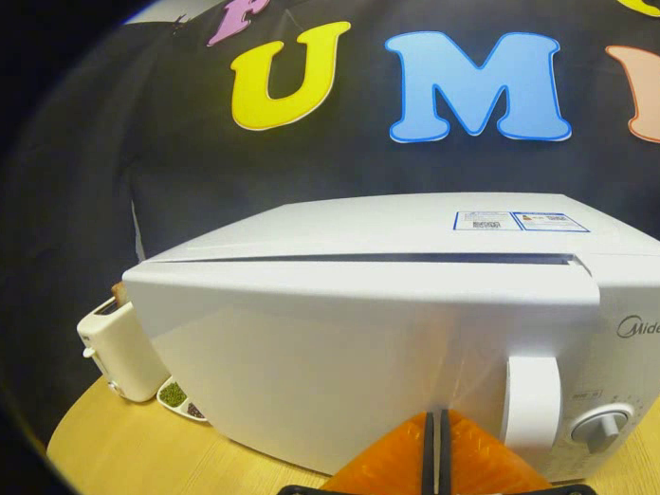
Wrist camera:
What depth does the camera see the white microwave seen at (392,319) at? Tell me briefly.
It's roughly 11.6 cm from the lens.
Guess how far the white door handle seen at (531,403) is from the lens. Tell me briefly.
I'd say 8.2 cm.
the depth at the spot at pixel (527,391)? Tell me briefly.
8.5 cm.
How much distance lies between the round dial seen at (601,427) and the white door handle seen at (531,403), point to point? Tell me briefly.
About 7.9 cm apart.
